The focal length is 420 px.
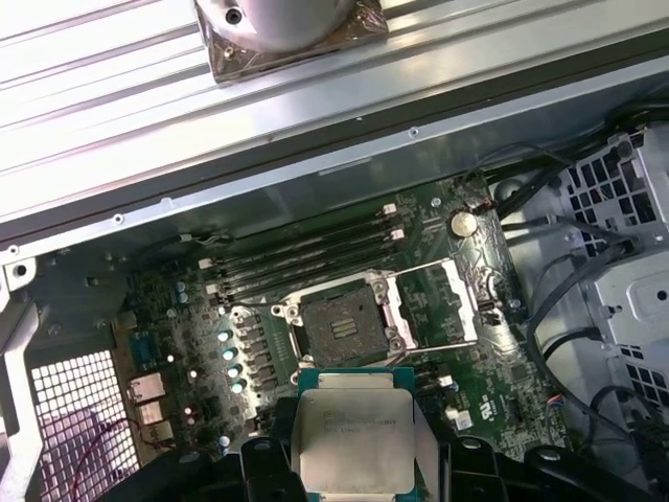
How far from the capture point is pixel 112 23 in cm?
37.7

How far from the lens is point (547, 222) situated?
0.342 metres

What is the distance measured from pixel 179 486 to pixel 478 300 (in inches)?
10.78

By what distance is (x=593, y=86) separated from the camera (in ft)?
0.605

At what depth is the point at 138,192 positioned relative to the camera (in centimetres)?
18.5

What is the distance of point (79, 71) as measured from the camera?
0.374 m

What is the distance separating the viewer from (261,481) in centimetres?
9.4

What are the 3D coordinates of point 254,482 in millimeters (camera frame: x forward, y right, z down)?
(94, -18, 52)

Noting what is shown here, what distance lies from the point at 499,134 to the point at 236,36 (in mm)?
235

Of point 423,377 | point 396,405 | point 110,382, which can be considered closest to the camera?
point 396,405

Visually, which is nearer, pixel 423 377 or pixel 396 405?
pixel 396 405

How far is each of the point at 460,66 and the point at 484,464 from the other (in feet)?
1.131

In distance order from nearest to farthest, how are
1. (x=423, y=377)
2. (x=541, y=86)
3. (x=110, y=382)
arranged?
(x=541, y=86) < (x=110, y=382) < (x=423, y=377)

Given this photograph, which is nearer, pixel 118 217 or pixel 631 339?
pixel 118 217

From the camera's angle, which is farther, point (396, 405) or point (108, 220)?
point (108, 220)

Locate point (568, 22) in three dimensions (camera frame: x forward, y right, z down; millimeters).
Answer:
(359, 206, -204)

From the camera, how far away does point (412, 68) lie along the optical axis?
36.2cm

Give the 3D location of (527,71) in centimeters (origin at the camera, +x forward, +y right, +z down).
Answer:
(18.5, 8.8, -8.3)

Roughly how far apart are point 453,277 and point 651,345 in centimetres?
14.3

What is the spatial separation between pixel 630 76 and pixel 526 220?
173 mm

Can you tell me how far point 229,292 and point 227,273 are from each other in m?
0.015

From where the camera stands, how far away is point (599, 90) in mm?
185

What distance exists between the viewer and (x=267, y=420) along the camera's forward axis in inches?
12.39
